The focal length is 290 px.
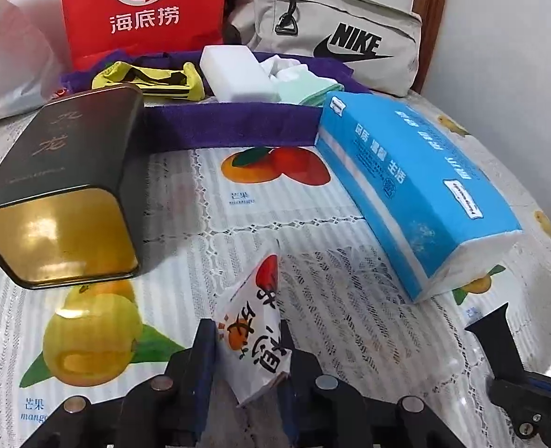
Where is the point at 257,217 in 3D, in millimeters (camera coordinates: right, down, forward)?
(-11, -4, 177)

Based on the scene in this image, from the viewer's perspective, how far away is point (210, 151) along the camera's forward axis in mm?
220

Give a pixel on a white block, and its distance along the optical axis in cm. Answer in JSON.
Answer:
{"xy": [238, 76], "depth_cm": 24.6}

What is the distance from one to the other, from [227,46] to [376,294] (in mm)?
271

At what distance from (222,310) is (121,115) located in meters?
0.114

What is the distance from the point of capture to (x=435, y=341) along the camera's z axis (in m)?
0.132

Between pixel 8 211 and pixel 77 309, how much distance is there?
62 millimetres

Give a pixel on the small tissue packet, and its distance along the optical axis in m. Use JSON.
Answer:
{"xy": [255, 334], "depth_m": 0.093}

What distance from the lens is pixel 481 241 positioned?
11.7 cm

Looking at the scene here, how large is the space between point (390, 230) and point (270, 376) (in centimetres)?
11.6

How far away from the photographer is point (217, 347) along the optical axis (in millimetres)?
105

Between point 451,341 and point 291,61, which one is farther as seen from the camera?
point 291,61

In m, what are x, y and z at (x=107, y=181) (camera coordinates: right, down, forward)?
(-0.063, -0.018, 0.095)

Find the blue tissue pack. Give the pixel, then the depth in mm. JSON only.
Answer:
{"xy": [411, 193], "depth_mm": 141}

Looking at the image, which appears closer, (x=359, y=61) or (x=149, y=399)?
(x=149, y=399)

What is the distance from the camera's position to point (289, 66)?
0.325 m

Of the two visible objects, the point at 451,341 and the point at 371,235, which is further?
the point at 371,235

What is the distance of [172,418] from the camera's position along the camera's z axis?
0.196ft

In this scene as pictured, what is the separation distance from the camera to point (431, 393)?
0.111 metres

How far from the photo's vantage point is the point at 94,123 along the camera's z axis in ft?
0.391
